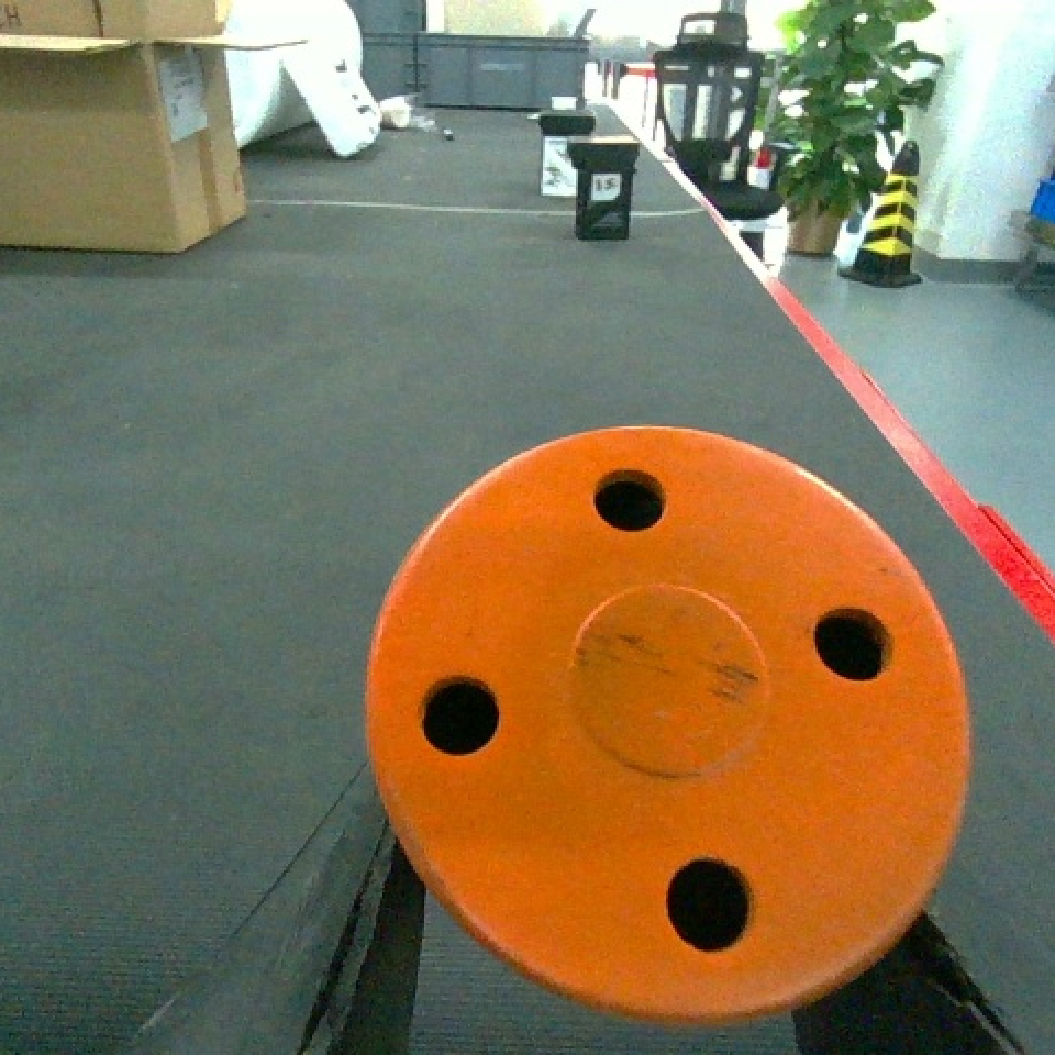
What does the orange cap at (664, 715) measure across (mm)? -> 46 mm
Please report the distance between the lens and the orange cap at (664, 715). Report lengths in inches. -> 2.6 in
